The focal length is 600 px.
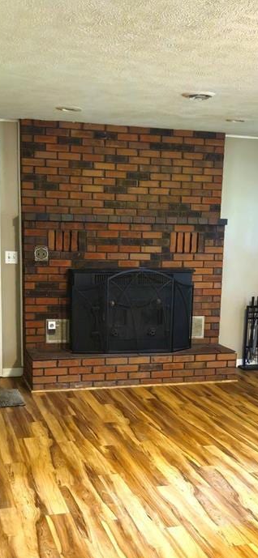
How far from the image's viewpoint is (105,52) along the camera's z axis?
10.6 feet

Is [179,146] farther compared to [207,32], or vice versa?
[179,146]

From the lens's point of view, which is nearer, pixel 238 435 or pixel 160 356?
pixel 238 435

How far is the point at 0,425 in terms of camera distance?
4.12 metres

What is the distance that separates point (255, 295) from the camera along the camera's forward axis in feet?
20.7

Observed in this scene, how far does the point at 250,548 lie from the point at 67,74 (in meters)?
2.80

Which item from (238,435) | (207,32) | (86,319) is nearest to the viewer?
(207,32)

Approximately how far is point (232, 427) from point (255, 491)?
1.12m

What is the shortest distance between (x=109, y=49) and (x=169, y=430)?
243cm

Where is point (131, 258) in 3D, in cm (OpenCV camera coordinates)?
(3, -18, 574)

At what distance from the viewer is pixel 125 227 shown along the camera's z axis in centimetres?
570

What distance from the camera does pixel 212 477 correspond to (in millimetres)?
3301

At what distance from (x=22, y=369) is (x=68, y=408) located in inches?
45.8

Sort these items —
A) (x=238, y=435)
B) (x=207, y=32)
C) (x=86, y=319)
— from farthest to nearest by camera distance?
1. (x=86, y=319)
2. (x=238, y=435)
3. (x=207, y=32)

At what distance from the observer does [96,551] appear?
2460 millimetres

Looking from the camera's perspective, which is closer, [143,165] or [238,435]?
[238,435]

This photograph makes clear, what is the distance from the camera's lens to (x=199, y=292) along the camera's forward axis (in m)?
5.99

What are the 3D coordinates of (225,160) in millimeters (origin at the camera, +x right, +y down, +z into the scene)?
(948, -1150, 6118)

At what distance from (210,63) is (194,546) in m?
2.50

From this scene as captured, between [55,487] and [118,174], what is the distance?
10.8 ft

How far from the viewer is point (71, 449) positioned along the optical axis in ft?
12.1

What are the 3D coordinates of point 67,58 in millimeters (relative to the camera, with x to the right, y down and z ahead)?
(-323, -1152, 3360)

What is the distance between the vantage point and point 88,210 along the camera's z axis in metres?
5.59
